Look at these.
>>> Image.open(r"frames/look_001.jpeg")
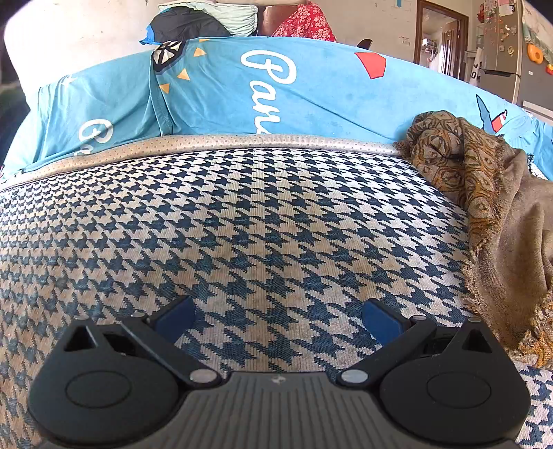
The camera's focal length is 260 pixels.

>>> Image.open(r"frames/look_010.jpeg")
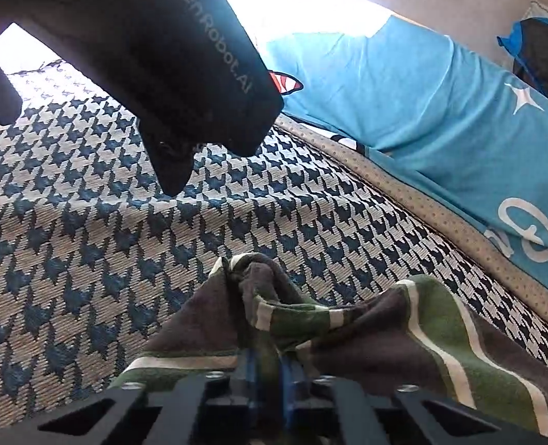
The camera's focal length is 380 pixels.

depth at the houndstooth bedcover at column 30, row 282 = 0.143 metres
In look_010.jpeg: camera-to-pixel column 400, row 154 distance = 0.359 metres
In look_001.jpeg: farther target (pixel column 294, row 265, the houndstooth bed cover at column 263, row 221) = the houndstooth bed cover at column 263, row 221
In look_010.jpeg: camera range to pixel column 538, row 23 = 0.845 metres
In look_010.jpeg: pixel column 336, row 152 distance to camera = 0.347 metres
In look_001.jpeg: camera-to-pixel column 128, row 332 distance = 0.071 metres
